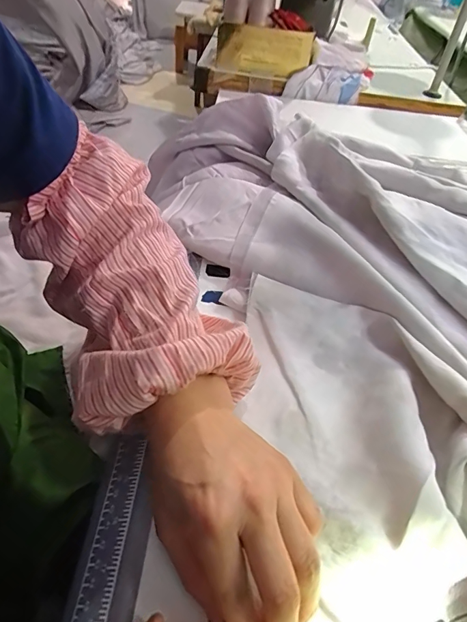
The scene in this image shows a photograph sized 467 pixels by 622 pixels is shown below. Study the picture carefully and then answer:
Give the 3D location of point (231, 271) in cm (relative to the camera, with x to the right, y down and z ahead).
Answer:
(-0.2, -3.8, 38.9)

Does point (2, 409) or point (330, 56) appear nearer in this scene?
point (2, 409)

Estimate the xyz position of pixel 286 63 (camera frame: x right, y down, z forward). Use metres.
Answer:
(0.103, -0.485, 0.786)

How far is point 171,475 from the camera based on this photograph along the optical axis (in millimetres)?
213

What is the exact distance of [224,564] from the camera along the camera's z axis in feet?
0.622

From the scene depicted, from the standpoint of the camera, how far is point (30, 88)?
251 mm

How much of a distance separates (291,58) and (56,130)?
2.200ft

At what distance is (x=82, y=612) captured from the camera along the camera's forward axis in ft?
0.718

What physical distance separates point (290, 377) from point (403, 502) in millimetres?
115

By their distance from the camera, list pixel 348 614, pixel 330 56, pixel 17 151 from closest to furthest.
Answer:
1. pixel 348 614
2. pixel 17 151
3. pixel 330 56

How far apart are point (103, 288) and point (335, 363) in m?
0.193

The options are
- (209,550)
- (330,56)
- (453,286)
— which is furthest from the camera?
(330,56)

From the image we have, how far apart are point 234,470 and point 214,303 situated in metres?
0.184

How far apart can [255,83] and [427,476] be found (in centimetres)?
78.0

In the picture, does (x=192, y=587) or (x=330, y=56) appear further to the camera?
(x=330, y=56)

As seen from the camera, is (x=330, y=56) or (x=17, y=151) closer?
(x=17, y=151)

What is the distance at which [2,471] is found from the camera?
38.9cm

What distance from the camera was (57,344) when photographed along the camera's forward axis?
2.149 ft

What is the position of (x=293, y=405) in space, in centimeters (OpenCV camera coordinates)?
(4.5, 7.1, 30.3)

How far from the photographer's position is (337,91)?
78.7 centimetres

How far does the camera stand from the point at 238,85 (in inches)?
31.41

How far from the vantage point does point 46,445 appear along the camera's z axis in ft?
1.438

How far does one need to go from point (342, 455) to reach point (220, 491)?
0.114m
